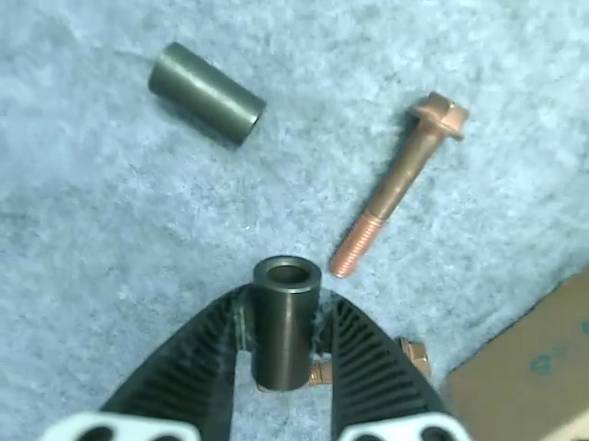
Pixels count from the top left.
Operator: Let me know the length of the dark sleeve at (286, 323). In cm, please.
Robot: 3.8 cm
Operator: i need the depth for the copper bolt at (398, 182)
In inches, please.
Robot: 5.8 in
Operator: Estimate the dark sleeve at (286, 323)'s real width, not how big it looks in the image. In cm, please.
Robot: 1.8 cm
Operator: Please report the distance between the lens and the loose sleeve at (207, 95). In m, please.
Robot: 0.131 m
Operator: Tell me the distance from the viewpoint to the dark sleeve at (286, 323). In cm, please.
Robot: 11.0 cm
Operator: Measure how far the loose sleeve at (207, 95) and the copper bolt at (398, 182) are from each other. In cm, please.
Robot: 7.0 cm
